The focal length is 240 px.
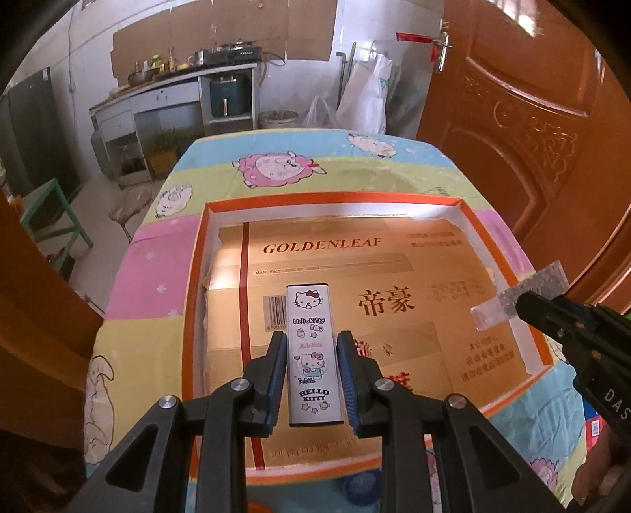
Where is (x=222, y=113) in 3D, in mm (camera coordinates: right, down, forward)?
(-589, -1051, 1227)

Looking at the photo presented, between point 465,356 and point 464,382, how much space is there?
23mm

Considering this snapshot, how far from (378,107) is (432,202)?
1148 millimetres

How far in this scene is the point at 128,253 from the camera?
8.22 inches

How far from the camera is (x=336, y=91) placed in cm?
147.6

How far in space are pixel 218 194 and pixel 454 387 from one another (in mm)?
325

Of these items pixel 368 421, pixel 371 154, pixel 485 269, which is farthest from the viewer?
pixel 371 154

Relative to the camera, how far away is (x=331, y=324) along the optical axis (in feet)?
0.404

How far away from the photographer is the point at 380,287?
200 mm

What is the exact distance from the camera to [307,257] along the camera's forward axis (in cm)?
21.6

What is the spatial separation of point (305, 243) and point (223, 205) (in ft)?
0.294

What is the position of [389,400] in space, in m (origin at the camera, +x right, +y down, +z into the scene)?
(0.025, 0.041, 0.070)

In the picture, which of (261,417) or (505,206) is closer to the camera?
(261,417)

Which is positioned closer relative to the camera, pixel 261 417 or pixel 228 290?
pixel 261 417

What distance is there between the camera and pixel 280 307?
7.15 inches

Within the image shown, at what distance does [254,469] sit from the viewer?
0.115 m

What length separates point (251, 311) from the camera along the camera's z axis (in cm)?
17.8
